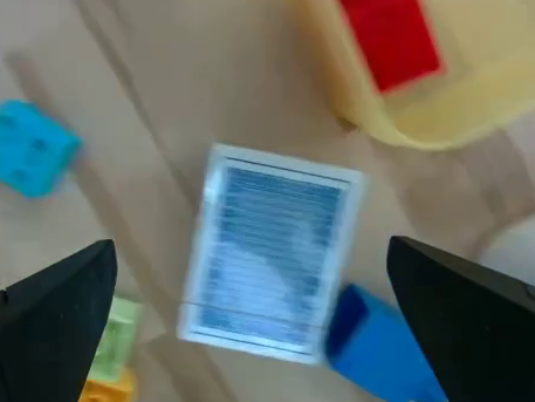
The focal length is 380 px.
How far ahead along the tool axis is the flat blue-striped white card from the TCP? A rough figure will do. Say it as you would aloud. Five centimetres
How far left or right should I steer the arm to line up with the blue block at (x=376, y=335)? A rough figure will do. Say it as you would aloud. Five centimetres to the right
The light-blue block at (x=25, y=149) - right of the hand or not? True or false? False
Ignoring left-right and up-down, how far ahead of the fingers along the gripper's axis is the blue block at (x=376, y=335)? A rough figure will do. Say it as you would aloud. Three centimetres
